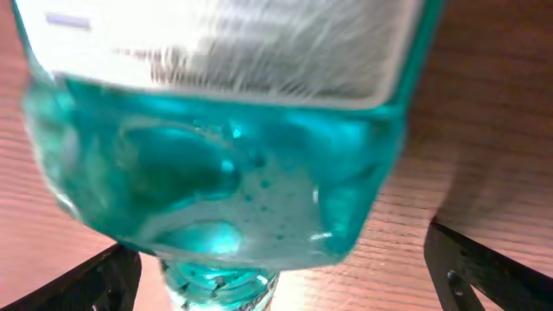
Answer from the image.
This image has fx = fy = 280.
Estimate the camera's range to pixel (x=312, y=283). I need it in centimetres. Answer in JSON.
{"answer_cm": 11}
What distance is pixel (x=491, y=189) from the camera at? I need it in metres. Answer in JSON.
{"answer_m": 0.08}
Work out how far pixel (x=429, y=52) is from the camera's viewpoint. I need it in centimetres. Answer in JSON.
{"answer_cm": 7}
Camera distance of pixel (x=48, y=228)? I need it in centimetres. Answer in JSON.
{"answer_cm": 11}
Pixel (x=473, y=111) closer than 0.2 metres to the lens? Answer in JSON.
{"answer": true}
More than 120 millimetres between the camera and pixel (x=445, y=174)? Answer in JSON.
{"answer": false}
